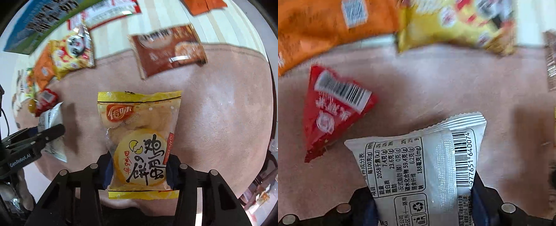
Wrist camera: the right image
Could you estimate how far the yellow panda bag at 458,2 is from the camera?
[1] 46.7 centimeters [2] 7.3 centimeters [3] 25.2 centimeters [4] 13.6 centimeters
[4]
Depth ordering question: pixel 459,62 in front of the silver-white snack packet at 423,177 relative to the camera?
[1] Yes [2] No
[2]
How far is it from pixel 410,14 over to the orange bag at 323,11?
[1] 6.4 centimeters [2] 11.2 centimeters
[1]
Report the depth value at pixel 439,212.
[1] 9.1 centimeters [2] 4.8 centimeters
[1]
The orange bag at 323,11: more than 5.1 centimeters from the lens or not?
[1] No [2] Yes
[2]
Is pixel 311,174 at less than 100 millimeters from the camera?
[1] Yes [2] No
[2]
